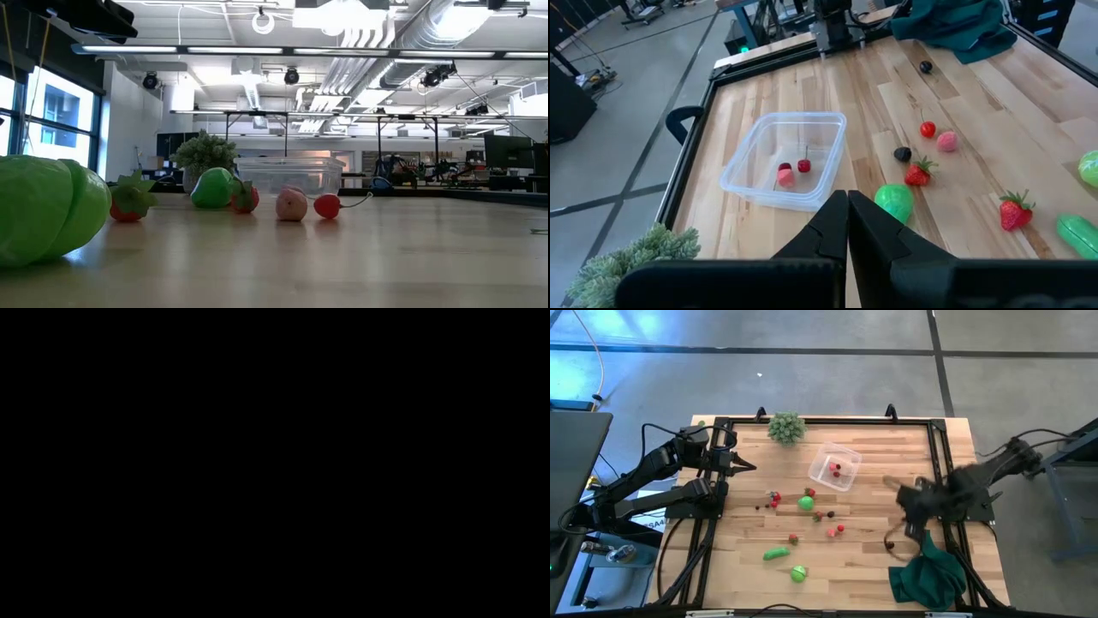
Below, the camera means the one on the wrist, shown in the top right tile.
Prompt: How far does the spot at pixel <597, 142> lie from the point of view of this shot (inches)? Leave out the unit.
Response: 101.5

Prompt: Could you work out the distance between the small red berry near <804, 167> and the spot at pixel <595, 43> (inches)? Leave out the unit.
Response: 235.1

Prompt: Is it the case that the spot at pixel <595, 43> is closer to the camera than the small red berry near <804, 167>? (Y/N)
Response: N

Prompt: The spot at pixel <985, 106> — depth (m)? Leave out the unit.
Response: 0.473

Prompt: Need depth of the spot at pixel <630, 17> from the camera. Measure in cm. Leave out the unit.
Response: 481.8

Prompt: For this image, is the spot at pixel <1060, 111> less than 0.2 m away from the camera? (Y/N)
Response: N

